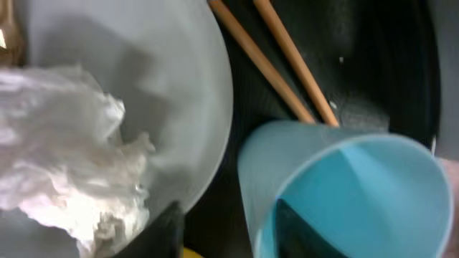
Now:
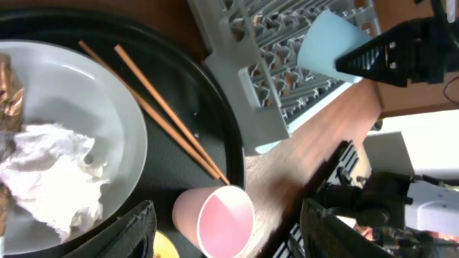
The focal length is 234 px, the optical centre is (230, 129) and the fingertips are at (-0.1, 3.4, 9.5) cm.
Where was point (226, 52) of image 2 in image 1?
out of view
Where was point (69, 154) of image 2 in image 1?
[80, 128]
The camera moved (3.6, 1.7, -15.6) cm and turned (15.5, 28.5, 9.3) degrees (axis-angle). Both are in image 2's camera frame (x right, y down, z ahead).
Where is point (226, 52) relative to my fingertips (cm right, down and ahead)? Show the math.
In image 1: out of view, so can't triangulate
Depth by eye: about 32.4 cm
Right of the camera: about -0.4 cm
Down from the camera: about -10.7 cm
From the fingertips = (right, down, depth) - fingertips = (-0.4, -10.7, 32.4) - (-0.1, 3.4, 9.5) = (-0.3, -14.1, 22.9) cm
Between the fingers? no
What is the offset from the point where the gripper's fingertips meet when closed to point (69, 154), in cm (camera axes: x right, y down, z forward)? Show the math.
In image 1: (80, 128)
Lens distortion: small
Corrected for the turn = (80, 128) rotated by (-15.5, -28.5, -9.3) degrees = (-213, 282)
Parallax in x = -213 - 69 = -282 px
Pixels from centre = -213 - 230 = -443 px
Depth = (focal length * move right - pixels from centre * move ahead) / parallax = (234 * 3.6 - (-443) * (-15.6)) / (-282) = (842.4 - 6910.8) / (-282) = -6068.4 / (-282) = 21.5 cm
Right of the camera = (x - centre x) * depth / focal length = (69 - 230) * 21.5 / 234 = -14.8 cm
Down from the camera = (y - centre y) * depth / focal length = (154 - 129) * 21.5 / 234 = 2.3 cm
From the fingertips = (right, down, depth) - fingertips = (-14.8, 2.3, 21.5) - (-0.1, 3.4, 9.5) = (-14.7, -1.1, 12.0) cm
Between the fingers? no
